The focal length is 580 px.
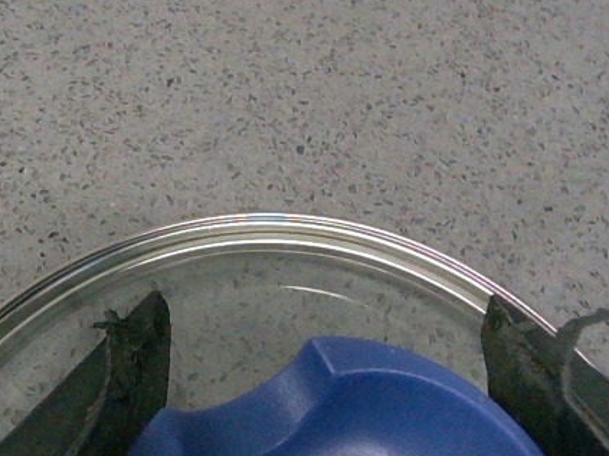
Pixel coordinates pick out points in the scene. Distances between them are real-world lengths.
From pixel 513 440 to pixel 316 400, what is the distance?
0.084 ft

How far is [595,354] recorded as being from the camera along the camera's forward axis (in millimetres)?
156

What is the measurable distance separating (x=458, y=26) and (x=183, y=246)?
0.469 feet

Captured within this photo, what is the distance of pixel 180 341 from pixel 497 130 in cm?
12.4

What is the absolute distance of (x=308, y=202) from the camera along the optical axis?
0.17 meters

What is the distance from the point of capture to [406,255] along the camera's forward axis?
0.497ft

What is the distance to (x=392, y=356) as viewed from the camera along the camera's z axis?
0.08m

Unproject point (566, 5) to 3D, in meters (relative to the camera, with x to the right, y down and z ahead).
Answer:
(0.106, -0.091, 0.237)

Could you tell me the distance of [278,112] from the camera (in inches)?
7.27

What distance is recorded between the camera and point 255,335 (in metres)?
0.14

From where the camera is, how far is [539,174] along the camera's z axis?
18.6cm

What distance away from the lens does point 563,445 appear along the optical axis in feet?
0.26

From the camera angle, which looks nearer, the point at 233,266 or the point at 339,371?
the point at 339,371

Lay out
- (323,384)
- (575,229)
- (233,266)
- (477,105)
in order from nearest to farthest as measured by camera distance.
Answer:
1. (323,384)
2. (233,266)
3. (575,229)
4. (477,105)

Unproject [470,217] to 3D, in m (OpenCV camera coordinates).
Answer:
(0.049, -0.003, 0.173)

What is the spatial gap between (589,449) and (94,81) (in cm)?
16.7

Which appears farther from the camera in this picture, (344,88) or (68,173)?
(344,88)

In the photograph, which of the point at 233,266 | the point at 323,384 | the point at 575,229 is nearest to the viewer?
the point at 323,384

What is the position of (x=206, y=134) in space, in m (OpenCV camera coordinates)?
(-0.030, -0.029, 0.176)

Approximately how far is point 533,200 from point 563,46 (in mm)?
79

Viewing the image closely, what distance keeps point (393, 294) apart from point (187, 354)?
56 millimetres

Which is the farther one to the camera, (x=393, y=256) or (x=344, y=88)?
(x=344, y=88)

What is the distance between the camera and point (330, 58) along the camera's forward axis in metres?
0.20
